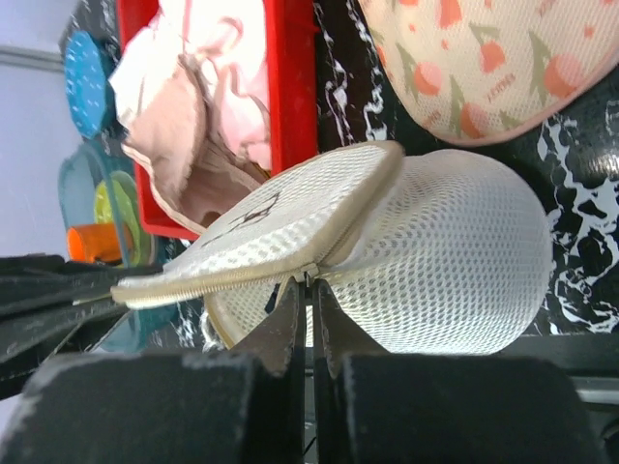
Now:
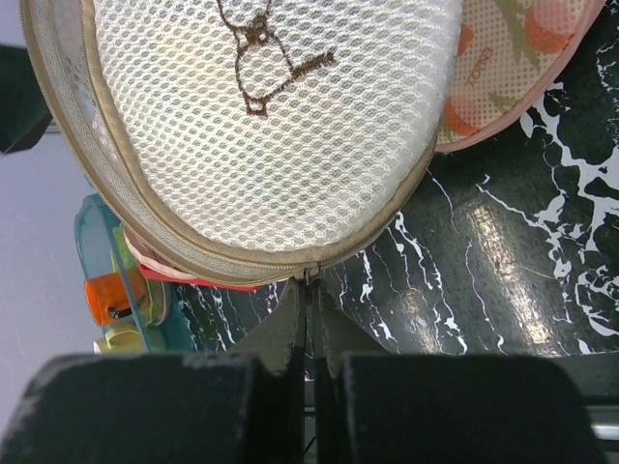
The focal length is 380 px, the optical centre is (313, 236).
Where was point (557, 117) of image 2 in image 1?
[567, 147]
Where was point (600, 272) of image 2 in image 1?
[577, 272]
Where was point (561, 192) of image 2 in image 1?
[559, 207]
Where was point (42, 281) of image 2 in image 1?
[14, 222]
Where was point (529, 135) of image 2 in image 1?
[542, 158]
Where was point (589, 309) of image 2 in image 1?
[563, 300]
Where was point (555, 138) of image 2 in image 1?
[562, 163]
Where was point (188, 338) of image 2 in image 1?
hidden
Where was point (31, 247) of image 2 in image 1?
[5, 185]
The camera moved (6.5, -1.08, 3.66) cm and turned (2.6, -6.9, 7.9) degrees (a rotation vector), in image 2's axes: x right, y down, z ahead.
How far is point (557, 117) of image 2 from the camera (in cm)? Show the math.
Same point in image 1: (567, 147)
Lens distortion: small
Without the rotation = (567, 147) rotated by (-2.6, 6.9, -7.9) degrees = (620, 118)
Shift in x = 620 - 557 = 63 px
Pixels from centre = 620 - 313 = 307 px
Depth = (focal length * move right - pixels from centre * move ahead) / shift = (380 * 6.5 - 307 * 3.66) / 63 = (2470 - 1123.62) / 63 = 1346.38 / 63 = 21.4 cm
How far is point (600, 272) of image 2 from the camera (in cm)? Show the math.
Same point in image 1: (577, 272)
Lens distortion: small
Without the rotation = (577, 272) rotated by (-2.6, 6.9, -7.9) degrees = (657, 250)
Shift in x = 657 - 600 = 57 px
Pixels from centre = 657 - 313 = 344 px
Depth = (focal length * move right - pixels from centre * move ahead) / shift = (380 * 6.5 - 344 * 3.66) / 57 = (2470 - 1259.04) / 57 = 1210.96 / 57 = 21.2 cm
